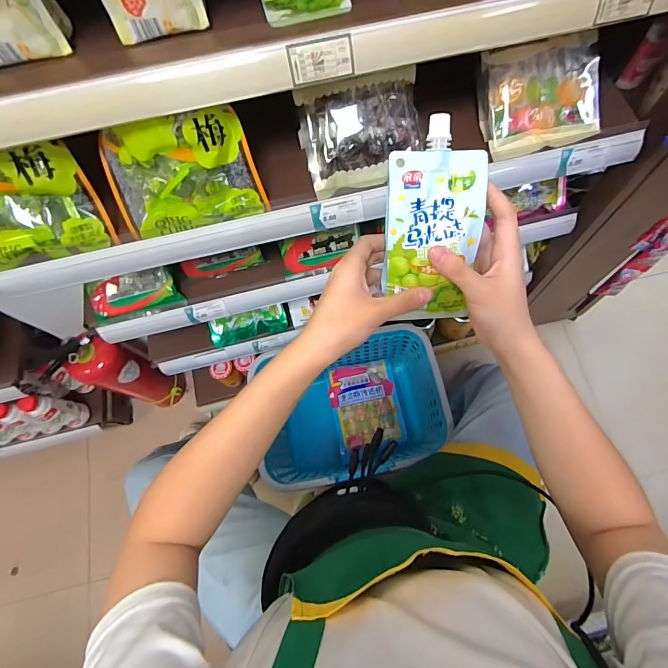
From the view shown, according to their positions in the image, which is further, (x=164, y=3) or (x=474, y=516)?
(x=474, y=516)

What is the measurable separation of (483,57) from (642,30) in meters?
0.235

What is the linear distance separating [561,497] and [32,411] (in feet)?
3.630

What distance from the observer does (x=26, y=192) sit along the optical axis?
466 mm

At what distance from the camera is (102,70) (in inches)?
16.24

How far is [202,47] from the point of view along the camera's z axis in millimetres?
396

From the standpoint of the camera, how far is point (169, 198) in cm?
48.8

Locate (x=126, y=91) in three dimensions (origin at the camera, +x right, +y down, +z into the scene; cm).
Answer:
(-20.5, -24.1, 40.7)

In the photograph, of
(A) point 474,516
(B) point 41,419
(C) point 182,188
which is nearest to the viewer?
(C) point 182,188

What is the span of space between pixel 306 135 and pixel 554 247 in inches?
23.66

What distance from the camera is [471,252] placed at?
0.351 meters

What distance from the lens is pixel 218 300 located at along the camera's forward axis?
713 millimetres

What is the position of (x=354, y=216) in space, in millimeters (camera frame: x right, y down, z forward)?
(28, -159, 541)

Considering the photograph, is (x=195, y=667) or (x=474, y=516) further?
(x=474, y=516)

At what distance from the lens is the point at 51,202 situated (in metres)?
0.490

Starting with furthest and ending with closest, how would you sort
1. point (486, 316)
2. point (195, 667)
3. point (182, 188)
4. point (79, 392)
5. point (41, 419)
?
point (79, 392) > point (41, 419) > point (182, 188) > point (486, 316) > point (195, 667)

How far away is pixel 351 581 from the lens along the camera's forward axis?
1.161ft

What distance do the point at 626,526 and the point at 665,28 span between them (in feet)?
2.311

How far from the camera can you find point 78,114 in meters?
0.414

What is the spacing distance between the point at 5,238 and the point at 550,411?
62.8 centimetres

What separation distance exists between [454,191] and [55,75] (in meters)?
0.406

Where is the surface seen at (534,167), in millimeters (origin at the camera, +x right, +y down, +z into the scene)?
(275, -227, 537)

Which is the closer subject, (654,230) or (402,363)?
(654,230)
